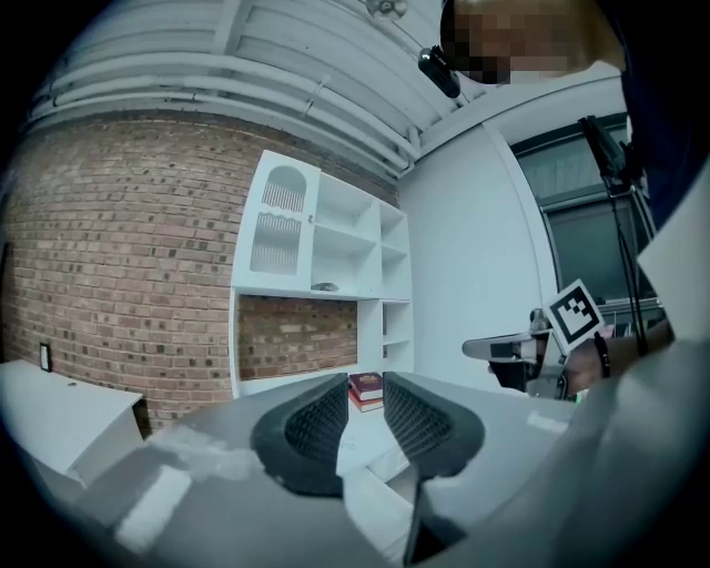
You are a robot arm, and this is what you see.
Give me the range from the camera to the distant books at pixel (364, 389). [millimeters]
676 millimeters

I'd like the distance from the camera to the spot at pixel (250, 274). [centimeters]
53.9 centimeters

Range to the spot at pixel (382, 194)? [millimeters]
1503 millimeters

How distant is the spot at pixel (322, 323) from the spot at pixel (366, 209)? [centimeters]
80.1 centimeters

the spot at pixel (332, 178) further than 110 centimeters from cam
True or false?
False

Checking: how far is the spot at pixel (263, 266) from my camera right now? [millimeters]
579 millimeters

